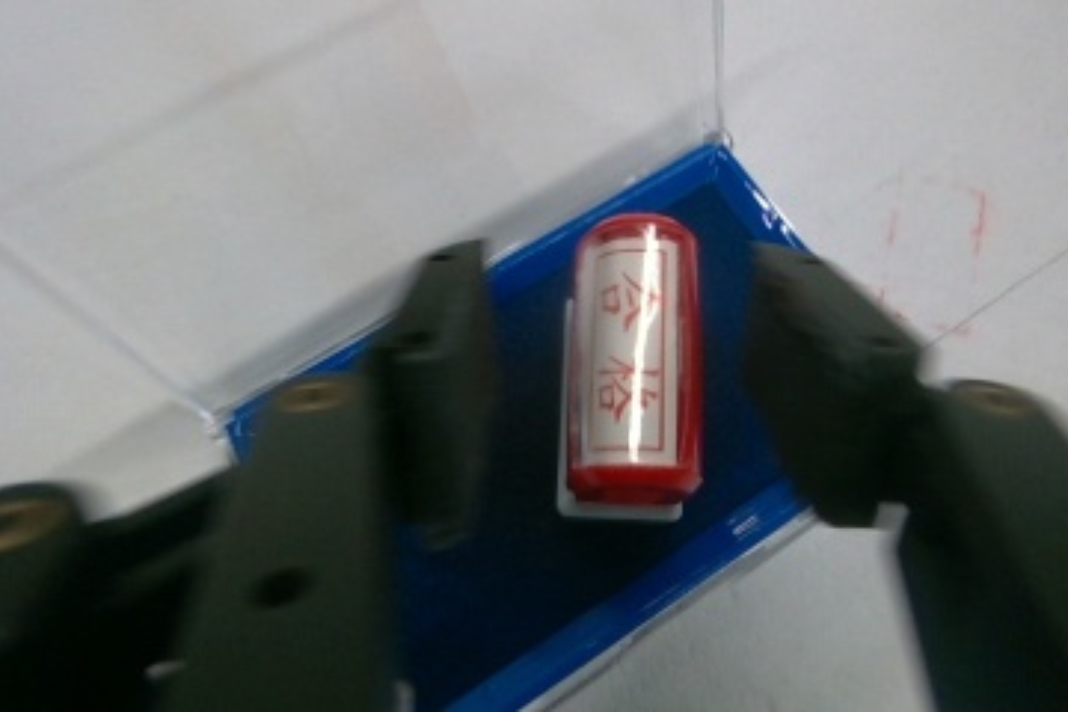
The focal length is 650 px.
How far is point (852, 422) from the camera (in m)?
0.079
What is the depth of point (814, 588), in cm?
14.3
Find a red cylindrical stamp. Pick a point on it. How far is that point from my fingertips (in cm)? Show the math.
Where the fingertips would meet: at (604, 328), depth ≈ 10.8 cm
Red cylindrical stamp: at (633, 330), depth ≈ 10.3 cm
Forward = object depth - fingertip depth = 10.3 - 10.8 = -0.5 cm
Right of the fingertips ≈ 0.5 cm
Down from the fingertips ≈ 0.1 cm
Distance = √(forward² + right² + down²) = √((-0.5)² + 0.5² + 0.1²) = 0.7 cm
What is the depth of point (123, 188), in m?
0.171
